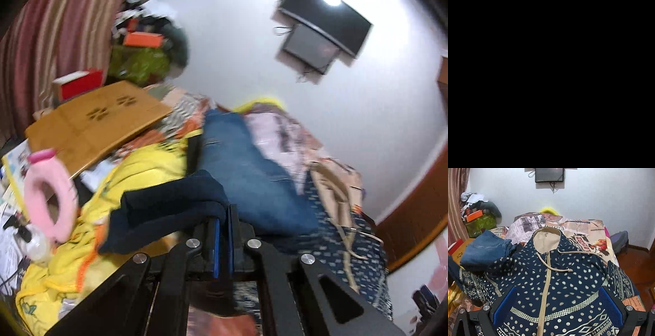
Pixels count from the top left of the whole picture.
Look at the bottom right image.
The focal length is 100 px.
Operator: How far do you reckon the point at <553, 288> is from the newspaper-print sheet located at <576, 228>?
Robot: Roughly 54.1 cm.
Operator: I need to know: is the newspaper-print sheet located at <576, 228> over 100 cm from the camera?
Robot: No.
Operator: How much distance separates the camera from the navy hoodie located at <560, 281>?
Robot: Roughly 29.2 cm.
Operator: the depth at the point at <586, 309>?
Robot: Roughly 18.9 cm.
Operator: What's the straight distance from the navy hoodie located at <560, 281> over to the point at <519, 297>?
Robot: Roughly 13.2 cm.
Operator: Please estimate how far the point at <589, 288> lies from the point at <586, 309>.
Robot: Roughly 7.9 cm.
